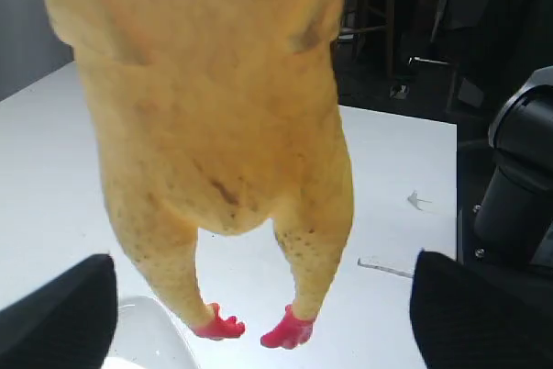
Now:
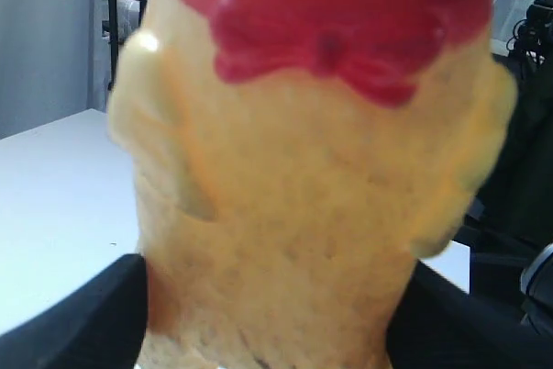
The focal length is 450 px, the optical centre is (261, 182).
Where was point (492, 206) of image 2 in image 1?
[492, 90]
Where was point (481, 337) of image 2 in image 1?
on the gripper
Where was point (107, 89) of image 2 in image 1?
hidden
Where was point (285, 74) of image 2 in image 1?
out of view
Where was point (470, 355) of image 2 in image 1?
on the gripper
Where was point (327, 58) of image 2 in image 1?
out of view
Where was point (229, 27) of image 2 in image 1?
out of view
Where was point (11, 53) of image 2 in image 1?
out of view
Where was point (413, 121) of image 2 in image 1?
out of view
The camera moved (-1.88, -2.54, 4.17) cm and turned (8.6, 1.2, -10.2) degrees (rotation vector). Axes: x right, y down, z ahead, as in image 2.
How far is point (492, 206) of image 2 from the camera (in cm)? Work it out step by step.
In image 1: (492, 90)
Lens distortion: small
With the camera's turn undone = (492, 90) rotated by (-8.6, -1.2, 10.2) degrees = (484, 199)
Shift in x = 484 - 492 = -8 px, too small to triangulate
Depth by eye ≈ 192.1 cm
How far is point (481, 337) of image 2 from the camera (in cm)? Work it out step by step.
In image 1: it moves with the camera, so can't triangulate
Depth by eye ≈ 7.6 cm
